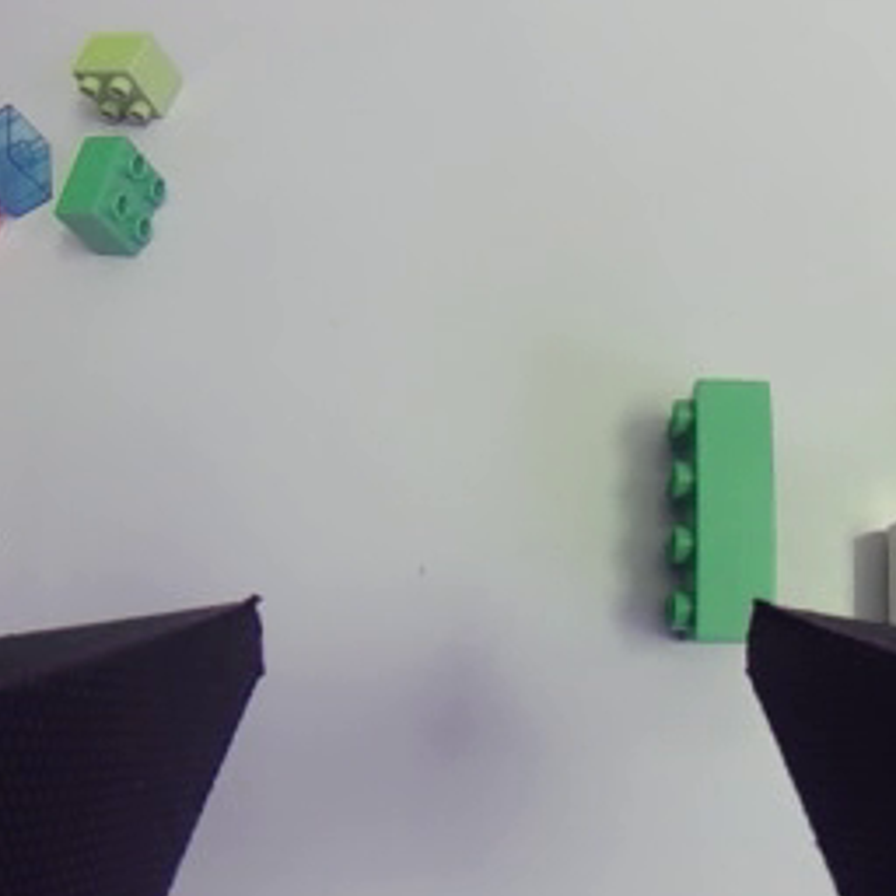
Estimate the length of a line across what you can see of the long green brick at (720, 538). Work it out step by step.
True size: about 6.2 cm
Edges: (720, 379), (720, 642)
Size in pixels = 642 - 379 = 263 px
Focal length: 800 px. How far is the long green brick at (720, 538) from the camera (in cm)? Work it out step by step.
Distance = focal length * true size / size in pixels = 800 * 6.2 / 263 = 18.9 cm
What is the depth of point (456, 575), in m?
0.21
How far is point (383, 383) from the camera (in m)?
0.23
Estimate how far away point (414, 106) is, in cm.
25.7
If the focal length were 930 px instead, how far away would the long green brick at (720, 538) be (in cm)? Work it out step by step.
Distance = focal length * true size / size in pixels = 930 * 6.2 / 263 = 21.9 cm
